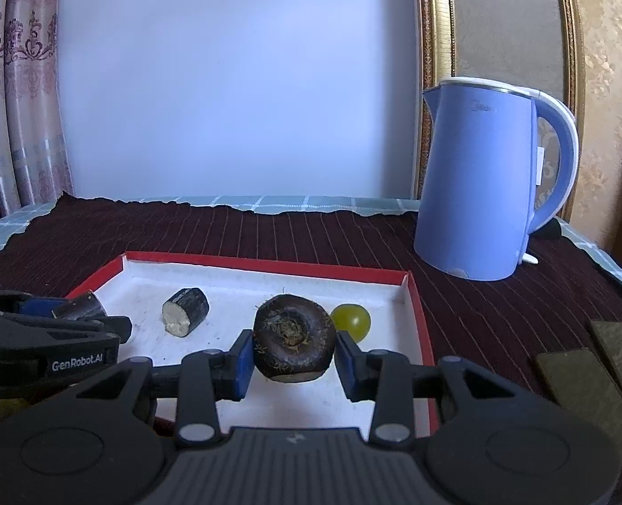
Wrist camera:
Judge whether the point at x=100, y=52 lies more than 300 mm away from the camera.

Yes

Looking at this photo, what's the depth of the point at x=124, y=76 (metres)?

Roughly 0.813 m.

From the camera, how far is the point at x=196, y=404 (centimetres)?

It's about 6.5 cm away.

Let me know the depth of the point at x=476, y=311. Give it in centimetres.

It's 30.5 cm away.

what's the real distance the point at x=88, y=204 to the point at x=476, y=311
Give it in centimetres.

roughly 76.8 cm

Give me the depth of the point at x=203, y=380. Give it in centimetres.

Looks like 7.5 cm.

